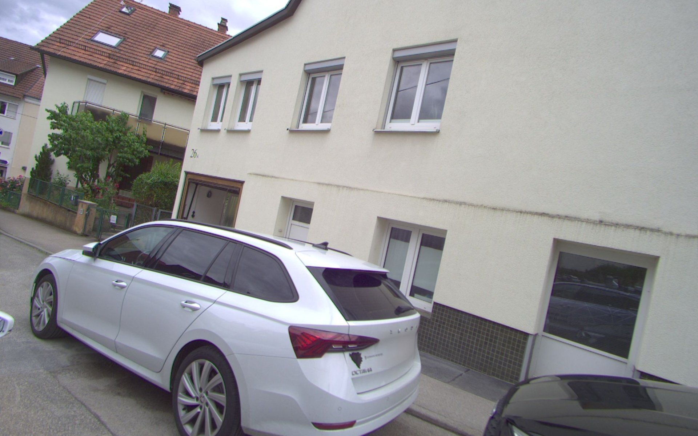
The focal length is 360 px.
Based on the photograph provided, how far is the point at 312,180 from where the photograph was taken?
7146 millimetres

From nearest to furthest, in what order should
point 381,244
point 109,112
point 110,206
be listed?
point 381,244
point 110,206
point 109,112

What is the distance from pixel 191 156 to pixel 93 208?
545cm

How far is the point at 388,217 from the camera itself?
5.92 m

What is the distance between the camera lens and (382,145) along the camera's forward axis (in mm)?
6162

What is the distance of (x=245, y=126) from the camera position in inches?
360

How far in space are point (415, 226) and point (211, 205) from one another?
7481mm

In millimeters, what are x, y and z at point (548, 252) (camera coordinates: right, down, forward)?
(2441, 290, 4434)

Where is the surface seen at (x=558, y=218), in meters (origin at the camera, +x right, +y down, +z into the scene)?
(2.57, -0.11, 4.43)

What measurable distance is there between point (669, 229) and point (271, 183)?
6.62 meters

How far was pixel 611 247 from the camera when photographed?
405cm

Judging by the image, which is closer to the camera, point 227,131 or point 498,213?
point 498,213

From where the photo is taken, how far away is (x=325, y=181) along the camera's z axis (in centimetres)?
693

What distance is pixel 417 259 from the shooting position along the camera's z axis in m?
5.81

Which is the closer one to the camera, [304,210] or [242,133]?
[304,210]

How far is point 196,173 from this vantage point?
998cm

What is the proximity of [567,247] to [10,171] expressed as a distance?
46714 mm

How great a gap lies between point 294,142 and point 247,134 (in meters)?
1.79

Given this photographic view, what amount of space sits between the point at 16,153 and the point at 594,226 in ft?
154

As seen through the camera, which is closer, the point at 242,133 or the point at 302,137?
the point at 302,137

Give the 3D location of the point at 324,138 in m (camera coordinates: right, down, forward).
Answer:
(-0.52, -1.70, 7.08)

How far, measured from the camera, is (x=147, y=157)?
53.5 feet

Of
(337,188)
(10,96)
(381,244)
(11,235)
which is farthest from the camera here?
(10,96)
